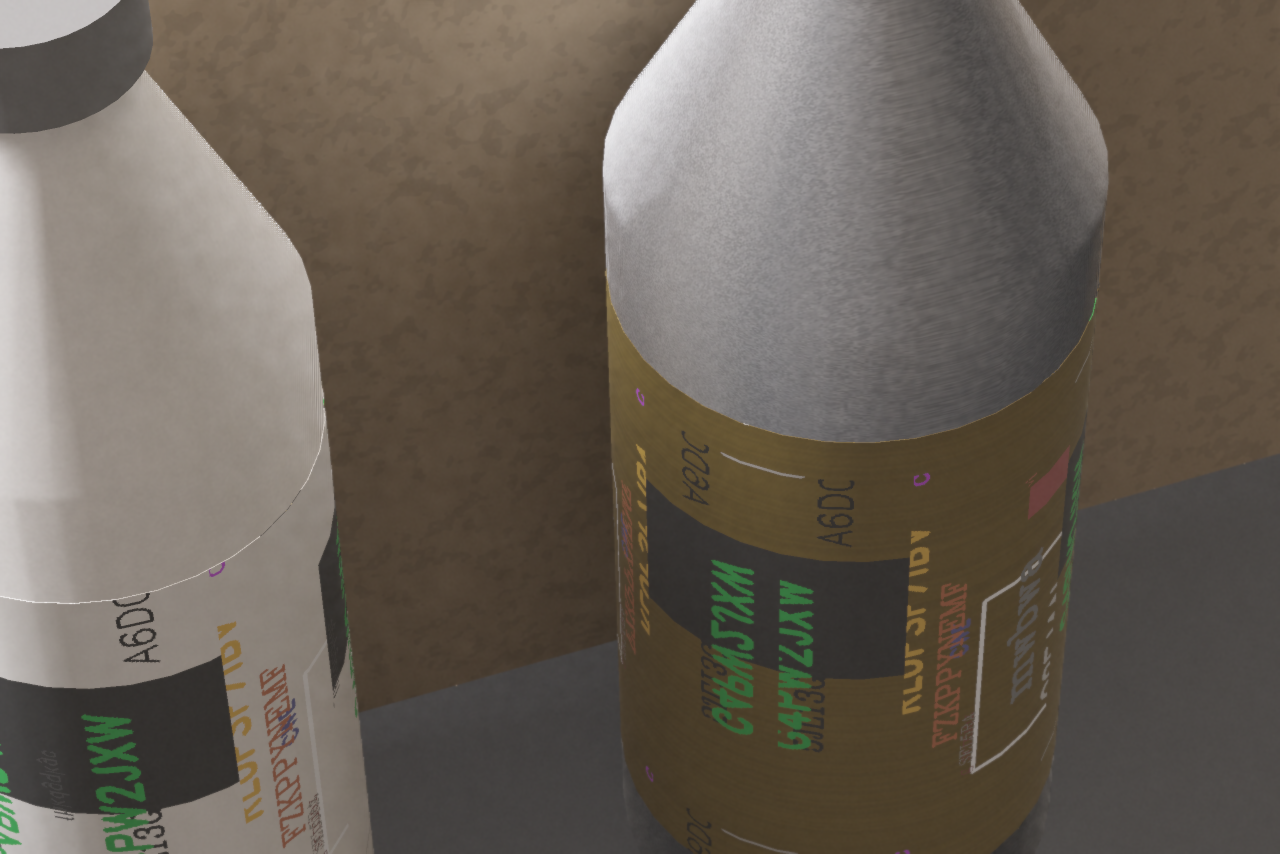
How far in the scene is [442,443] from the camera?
1.930 ft

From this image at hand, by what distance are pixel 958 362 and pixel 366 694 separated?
0.514 ft

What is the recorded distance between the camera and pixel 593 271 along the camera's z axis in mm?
574

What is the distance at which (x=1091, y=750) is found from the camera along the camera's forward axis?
618 millimetres

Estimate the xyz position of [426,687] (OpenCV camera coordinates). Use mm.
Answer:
(-34, 42, 627)

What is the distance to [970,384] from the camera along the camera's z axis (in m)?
0.505

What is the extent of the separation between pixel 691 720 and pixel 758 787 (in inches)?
0.54

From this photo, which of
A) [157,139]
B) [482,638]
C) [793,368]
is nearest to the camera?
[157,139]

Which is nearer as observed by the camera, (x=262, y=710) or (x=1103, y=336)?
(x=262, y=710)

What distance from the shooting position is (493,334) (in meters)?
0.576

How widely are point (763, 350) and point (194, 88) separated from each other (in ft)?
0.283

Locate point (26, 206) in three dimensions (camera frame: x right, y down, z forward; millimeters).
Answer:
(-72, -26, 461)

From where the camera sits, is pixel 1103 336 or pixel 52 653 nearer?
pixel 52 653

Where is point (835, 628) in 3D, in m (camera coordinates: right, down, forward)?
(0.027, 0.027, 0.536)

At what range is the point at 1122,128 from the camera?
59.1cm

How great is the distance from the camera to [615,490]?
557 mm

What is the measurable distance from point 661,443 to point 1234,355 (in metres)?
0.146

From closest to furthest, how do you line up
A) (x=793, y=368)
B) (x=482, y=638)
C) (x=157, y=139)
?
1. (x=157, y=139)
2. (x=793, y=368)
3. (x=482, y=638)

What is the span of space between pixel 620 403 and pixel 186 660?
0.240 ft

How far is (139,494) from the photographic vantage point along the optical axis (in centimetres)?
47.8

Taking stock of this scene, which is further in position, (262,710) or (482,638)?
(482,638)

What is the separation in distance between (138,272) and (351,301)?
0.094 metres

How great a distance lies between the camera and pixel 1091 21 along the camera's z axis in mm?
573
